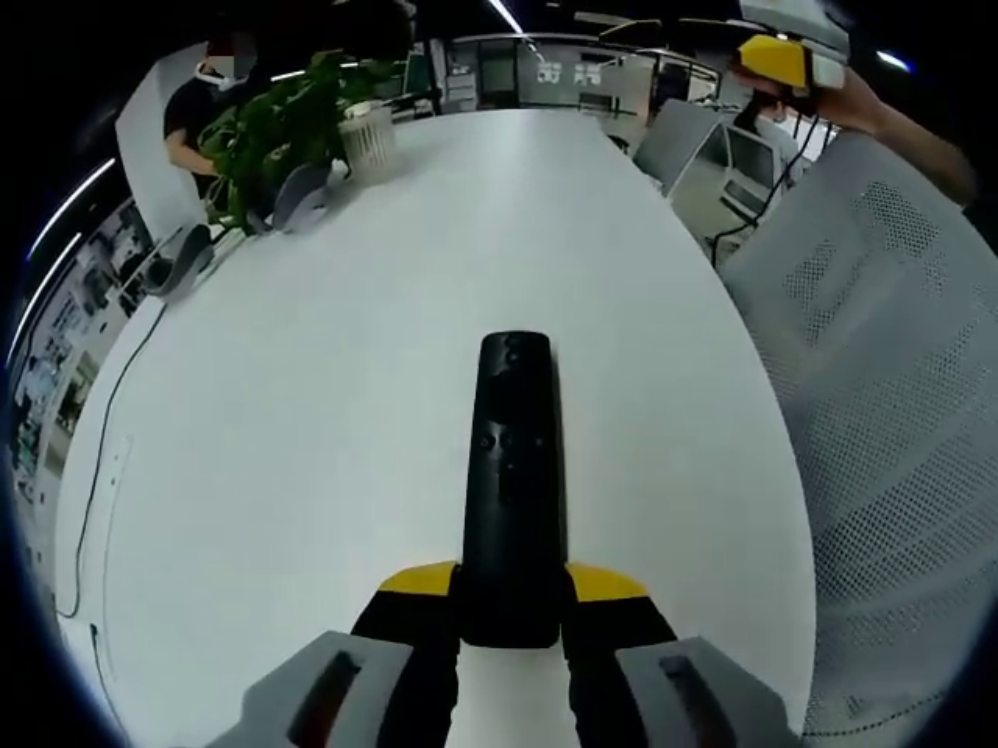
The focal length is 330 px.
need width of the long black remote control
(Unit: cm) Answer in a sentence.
A grasp on the long black remote control requires a jaw opening of about 3.8cm.
